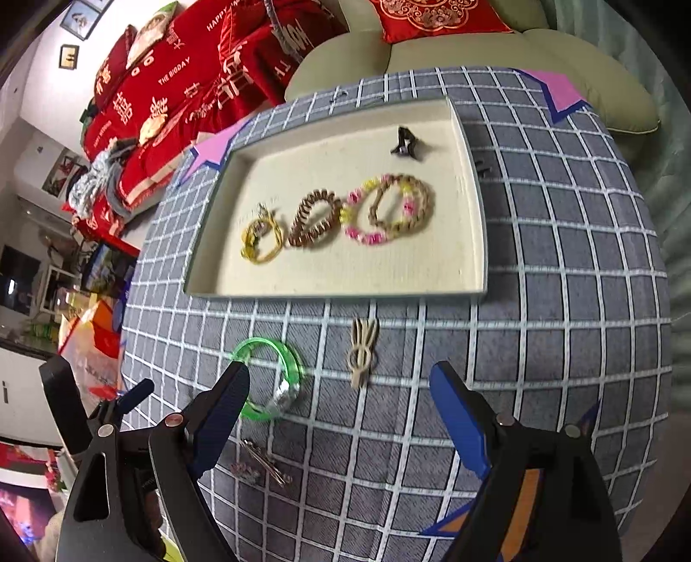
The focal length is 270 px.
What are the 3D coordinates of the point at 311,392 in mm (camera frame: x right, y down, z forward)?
(-23, 80, 210)

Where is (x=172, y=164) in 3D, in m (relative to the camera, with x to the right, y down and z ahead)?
(-0.801, -0.634, 0.991)

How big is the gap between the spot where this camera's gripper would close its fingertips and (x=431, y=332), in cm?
8.7

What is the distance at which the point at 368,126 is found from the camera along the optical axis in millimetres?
258

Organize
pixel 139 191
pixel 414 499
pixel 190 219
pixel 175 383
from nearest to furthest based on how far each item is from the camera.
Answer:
pixel 414 499 < pixel 175 383 < pixel 190 219 < pixel 139 191

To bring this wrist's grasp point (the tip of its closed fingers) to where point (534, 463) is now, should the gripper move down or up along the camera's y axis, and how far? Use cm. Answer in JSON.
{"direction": "down", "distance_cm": 1.7}

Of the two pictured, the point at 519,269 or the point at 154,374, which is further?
the point at 154,374

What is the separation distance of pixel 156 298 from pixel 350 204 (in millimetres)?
333

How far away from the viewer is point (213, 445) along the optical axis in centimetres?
7.3

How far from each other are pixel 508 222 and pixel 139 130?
2.190 m

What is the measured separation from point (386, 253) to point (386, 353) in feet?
0.264

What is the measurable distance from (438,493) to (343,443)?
0.086 metres

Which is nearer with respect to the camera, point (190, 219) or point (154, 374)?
point (154, 374)

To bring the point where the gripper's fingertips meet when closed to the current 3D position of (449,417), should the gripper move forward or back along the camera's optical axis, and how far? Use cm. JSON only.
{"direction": "back", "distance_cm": 4.0}

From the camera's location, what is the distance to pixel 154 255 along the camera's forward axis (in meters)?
0.391

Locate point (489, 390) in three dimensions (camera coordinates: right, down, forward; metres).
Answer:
(0.106, 0.067, 0.157)

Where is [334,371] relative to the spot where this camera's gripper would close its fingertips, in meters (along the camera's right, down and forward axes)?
(-0.004, 0.024, 0.077)

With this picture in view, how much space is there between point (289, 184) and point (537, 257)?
0.262 metres

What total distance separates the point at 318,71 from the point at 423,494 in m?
0.768

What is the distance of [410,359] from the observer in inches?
7.31

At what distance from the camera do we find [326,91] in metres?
0.332

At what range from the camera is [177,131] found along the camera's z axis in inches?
33.38

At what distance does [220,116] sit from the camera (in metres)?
0.725

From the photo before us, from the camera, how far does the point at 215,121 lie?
2.531ft

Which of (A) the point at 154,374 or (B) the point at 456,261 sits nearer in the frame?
(B) the point at 456,261

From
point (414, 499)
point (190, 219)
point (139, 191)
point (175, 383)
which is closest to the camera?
point (414, 499)

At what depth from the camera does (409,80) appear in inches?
10.62
